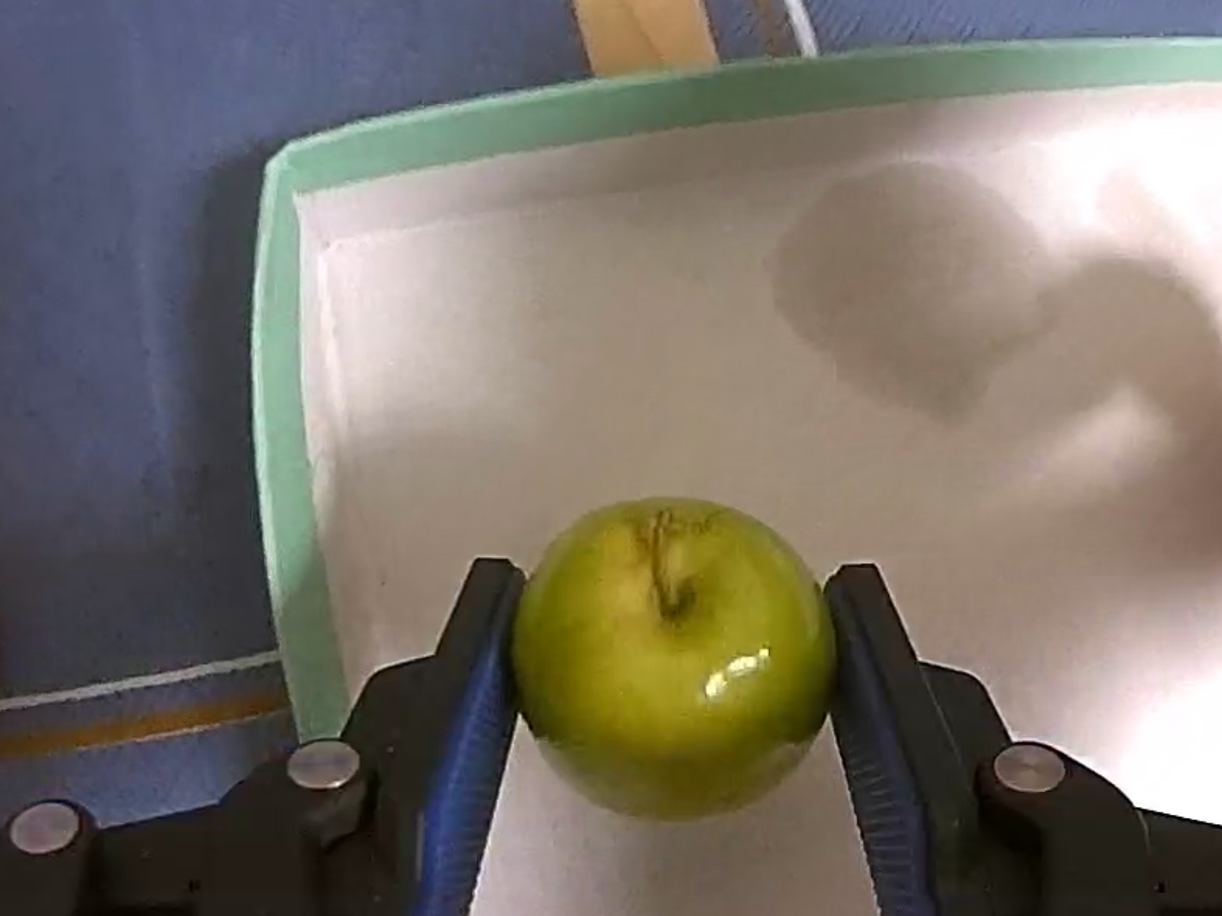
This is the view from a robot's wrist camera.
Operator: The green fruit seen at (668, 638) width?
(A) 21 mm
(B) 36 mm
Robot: B
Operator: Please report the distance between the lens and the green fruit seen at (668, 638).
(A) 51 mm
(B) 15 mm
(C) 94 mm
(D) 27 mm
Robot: C
